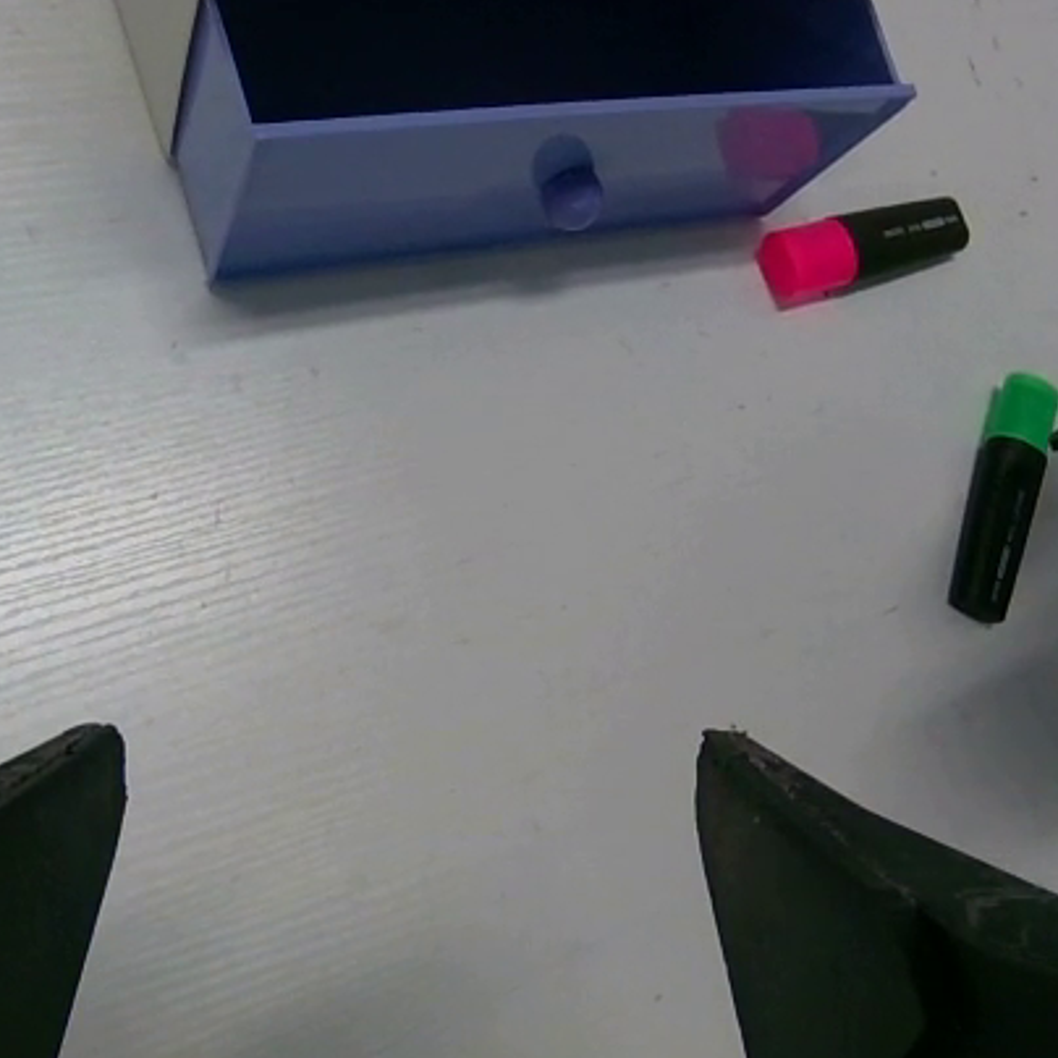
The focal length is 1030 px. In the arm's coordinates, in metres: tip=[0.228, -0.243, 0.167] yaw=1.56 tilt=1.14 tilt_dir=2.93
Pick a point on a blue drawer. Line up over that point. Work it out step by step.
Blue drawer: pixel (370, 127)
Where the gripper would land: (207, 803)
Gap right in the image ≈ 0.016 m
Gap up in the image ≈ 0.163 m
Image right, in the arm's axes = (cos(yaw), sin(yaw)) = (cos(1.56), sin(1.56)) = (0.011, 1.000)
Image up, in the arm's axes = (-sin(yaw), cos(yaw)) = (-1.000, 0.011)
Move = gap right × image right + gap up × image up = 0.016 × (0.011, 1.000) + 0.163 × (-1.000, 0.011) = (-0.163, 0.018) m
Target = tip + move = (0.228, -0.243) + (-0.163, 0.018) = (0.065, -0.225) m
Length of the move = √((-0.163)² + 0.018²) = 0.164 m
Lined up before the move (within 0.02 m)? 0.164 ≥ 0.02, so no
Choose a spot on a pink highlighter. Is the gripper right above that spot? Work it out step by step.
Pink highlighter: pixel (831, 257)
Where the gripper would land: (207, 803)
Gap right in the image ≈ 0.217 m
Gap up in the image ≈ 0.207 m
Image right, in the arm's axes = (cos(yaw), sin(yaw)) = (cos(1.56), sin(1.56)) = (0.011, 1.000)
Image up, in the arm's axes = (-sin(yaw), cos(yaw)) = (-1.000, 0.011)
Move = gap right × image right + gap up × image up = 0.217 × (0.011, 1.000) + 0.207 × (-1.000, 0.011) = (-0.205, 0.219) m
Target = tip + move = (0.228, -0.243) + (-0.205, 0.219) = (0.023, -0.024) m
Length of the move = √((-0.205)² + 0.219²) = 0.300 m
Lined up (within 0.02 m)? 0.300 ≥ 0.02, so no
